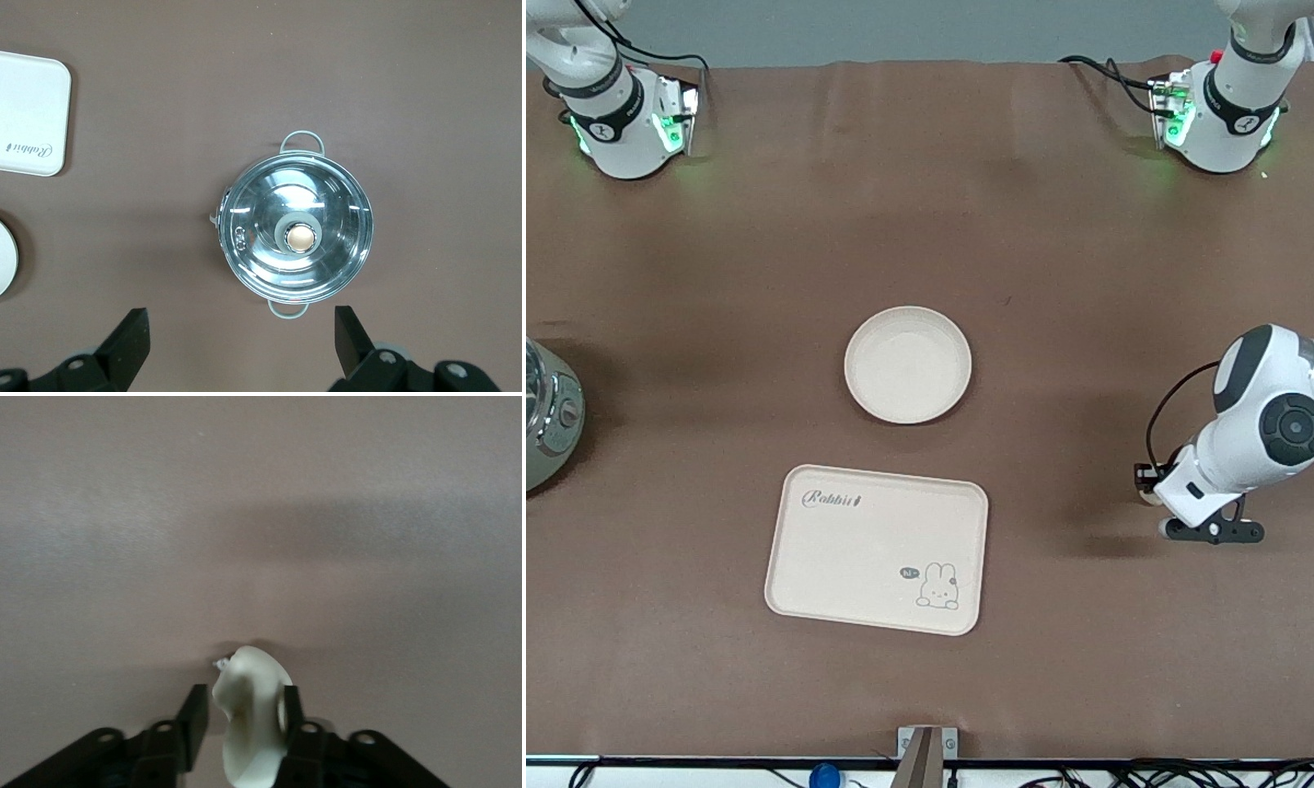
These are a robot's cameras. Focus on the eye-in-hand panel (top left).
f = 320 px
Question: gripper to the pot located at (297, 236): go left or go right?
Answer: right

Question: After going 14 cm forward, am I still short of the pot located at (297, 236)? Answer yes or no.
Answer: yes

